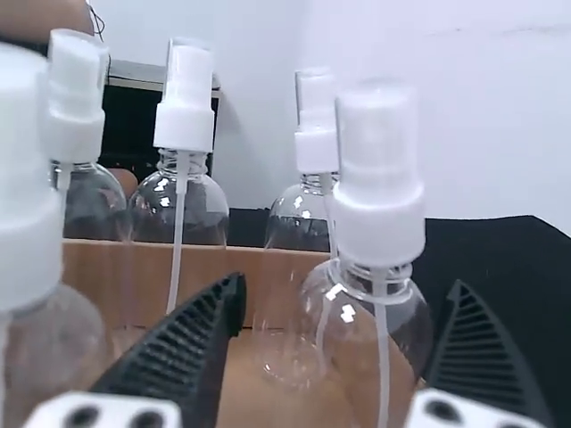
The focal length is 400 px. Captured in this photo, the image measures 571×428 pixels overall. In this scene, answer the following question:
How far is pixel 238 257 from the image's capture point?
217mm

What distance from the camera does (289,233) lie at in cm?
18.1

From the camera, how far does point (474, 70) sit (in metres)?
0.645

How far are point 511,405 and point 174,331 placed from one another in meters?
0.072

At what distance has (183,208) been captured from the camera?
169mm

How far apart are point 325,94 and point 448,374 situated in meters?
0.119

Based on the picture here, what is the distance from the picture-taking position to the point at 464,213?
0.667 m

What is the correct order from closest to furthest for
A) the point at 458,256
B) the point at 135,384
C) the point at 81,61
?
the point at 135,384, the point at 81,61, the point at 458,256

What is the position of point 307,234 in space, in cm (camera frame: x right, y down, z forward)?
(1.2, 1.1, 17.8)

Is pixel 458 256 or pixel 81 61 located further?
pixel 458 256

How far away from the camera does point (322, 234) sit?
177 mm

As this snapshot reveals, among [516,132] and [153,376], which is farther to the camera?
[516,132]

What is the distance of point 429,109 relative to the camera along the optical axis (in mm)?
740

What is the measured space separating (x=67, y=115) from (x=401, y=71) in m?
0.758

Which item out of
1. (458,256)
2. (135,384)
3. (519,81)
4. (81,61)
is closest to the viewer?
(135,384)

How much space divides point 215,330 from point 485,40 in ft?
2.237

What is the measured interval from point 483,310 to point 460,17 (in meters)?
0.701

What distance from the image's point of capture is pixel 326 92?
171 mm

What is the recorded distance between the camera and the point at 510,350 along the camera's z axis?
93 mm

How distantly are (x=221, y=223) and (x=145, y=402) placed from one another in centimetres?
11.1

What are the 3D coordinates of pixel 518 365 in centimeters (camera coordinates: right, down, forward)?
(5.2, 3.4, 8.9)

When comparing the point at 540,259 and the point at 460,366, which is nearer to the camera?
the point at 460,366

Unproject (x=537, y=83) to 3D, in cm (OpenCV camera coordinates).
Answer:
(34.5, -16.8, 54.5)
